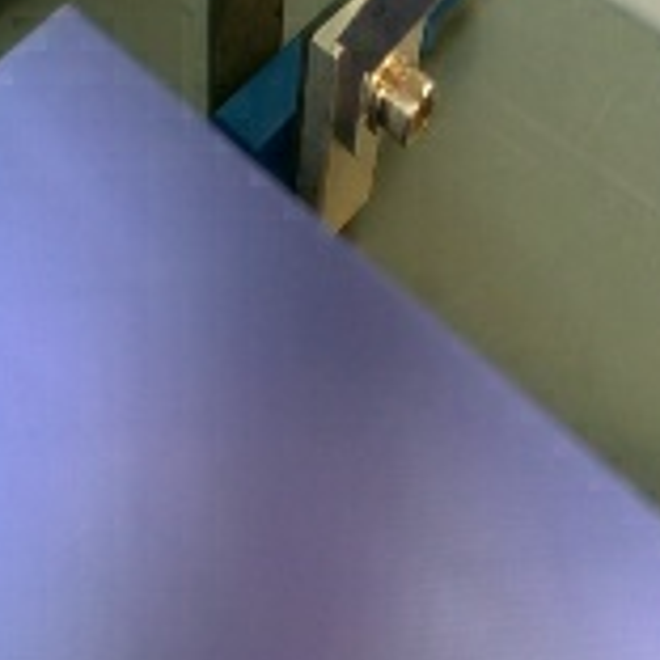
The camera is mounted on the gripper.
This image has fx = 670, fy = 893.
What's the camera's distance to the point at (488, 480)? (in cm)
Roughly 7.2cm from the viewpoint.

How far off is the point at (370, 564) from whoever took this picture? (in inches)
Roughly 2.6in.

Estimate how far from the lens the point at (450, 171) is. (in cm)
I'd say 16.4cm.

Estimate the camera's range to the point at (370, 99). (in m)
Depth: 0.124m.

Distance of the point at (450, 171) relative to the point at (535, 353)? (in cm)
Roughly 4.0cm in a straight line.

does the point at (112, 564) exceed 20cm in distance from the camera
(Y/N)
N

